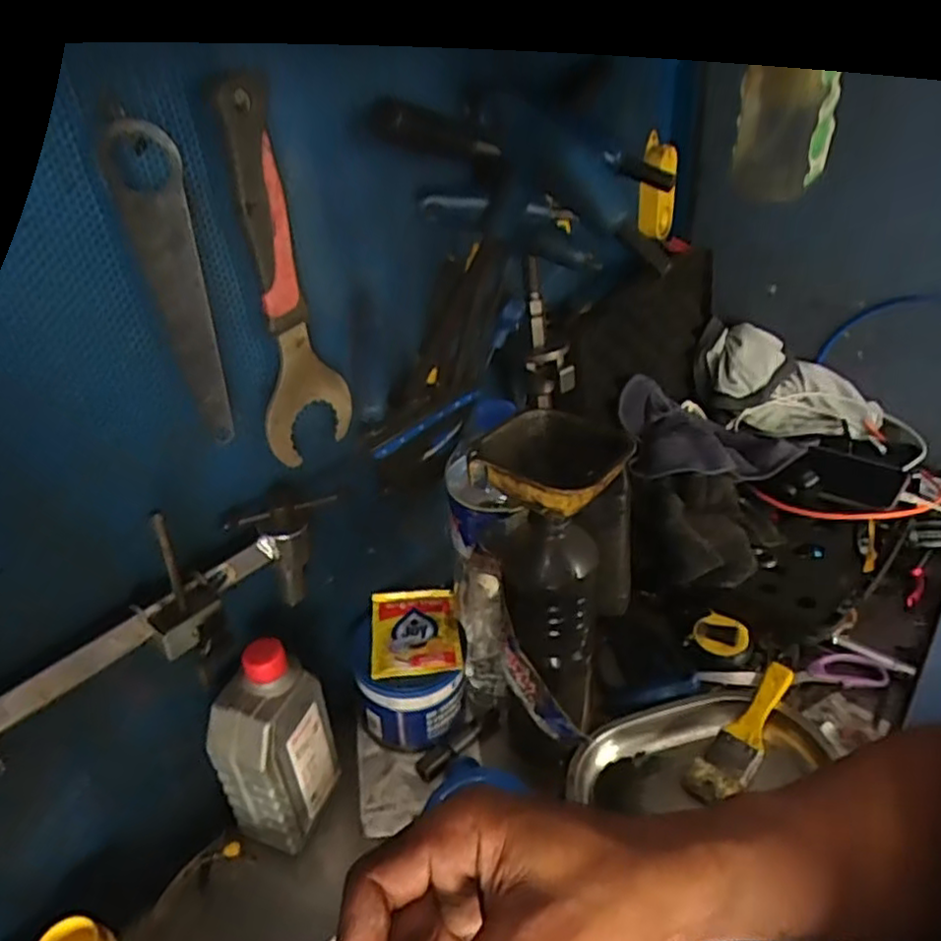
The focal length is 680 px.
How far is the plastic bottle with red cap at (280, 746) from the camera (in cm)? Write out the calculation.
Edges: (247, 644), (295, 855)
True size parallel to the image plane ~ 16.9 cm
Apparent size = sqrt((295 - 247)**2 + (855 - 644)**2) = 216 px
Distance from the camera = focal length * true size / apparent size = 680 * 16.9 / 216 = 53.2 cm
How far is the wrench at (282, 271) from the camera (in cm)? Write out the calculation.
Edges: (236, 74), (300, 466)
True size parallel to the image plane ~ 26.3 cm
Apparent size = sqrt((300 - 236)**2 + (466 - 74)**2) = 397 px
Distance from the camera = focal length * true size / apparent size = 680 * 26.3 / 397 = 45.0 cm
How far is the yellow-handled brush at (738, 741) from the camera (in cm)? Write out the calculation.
Edges: (794, 673), (696, 799)
True size parallel to the image plane ~ 13.9 cm
Apparent size = sqrt((794 - 696)**2 + (799 - 673)**2) = 160 px
Distance from the camera = focal length * true size / apparent size = 680 * 13.9 / 160 = 59.1 cm
